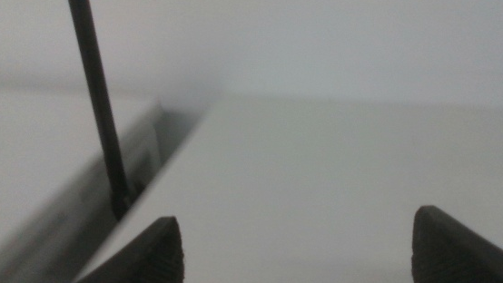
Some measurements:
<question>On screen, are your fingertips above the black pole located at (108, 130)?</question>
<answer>No.</answer>
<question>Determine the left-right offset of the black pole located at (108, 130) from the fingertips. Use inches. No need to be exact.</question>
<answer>That's 8 inches to the left.</answer>
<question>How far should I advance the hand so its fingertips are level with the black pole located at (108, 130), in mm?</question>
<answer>Still 346 millimetres.</answer>
